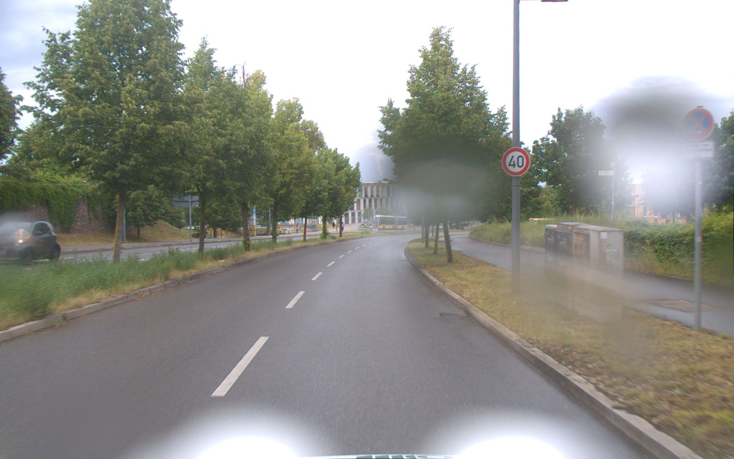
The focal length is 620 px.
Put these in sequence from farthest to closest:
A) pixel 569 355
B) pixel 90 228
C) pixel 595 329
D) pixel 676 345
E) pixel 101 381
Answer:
1. pixel 90 228
2. pixel 595 329
3. pixel 676 345
4. pixel 569 355
5. pixel 101 381

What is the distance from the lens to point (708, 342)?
24.0 ft

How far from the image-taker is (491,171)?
21406mm

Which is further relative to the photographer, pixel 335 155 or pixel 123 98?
pixel 335 155

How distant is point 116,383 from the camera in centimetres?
583

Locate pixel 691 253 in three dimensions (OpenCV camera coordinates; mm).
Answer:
(8074, 653, 15646)

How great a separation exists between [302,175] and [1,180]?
16198 millimetres

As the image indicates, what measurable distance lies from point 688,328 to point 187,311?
318 inches

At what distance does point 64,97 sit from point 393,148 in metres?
11.0

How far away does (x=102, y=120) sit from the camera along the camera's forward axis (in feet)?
46.6

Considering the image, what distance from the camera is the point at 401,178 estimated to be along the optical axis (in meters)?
37.3

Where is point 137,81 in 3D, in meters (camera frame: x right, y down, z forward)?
(-5.29, -3.08, 13.84)

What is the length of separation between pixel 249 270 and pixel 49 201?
23910 millimetres

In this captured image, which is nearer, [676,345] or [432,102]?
[676,345]

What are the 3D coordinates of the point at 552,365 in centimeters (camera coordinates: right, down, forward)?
(191, 142, 659)

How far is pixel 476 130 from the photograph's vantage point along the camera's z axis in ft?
67.2

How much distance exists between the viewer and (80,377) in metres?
6.10

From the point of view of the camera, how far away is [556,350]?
715 centimetres

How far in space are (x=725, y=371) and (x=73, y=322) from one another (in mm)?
8866

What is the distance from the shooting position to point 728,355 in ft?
21.8

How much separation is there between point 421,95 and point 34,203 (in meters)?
26.4

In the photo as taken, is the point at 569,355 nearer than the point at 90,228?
Yes

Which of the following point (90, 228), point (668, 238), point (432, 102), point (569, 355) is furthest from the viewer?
point (90, 228)
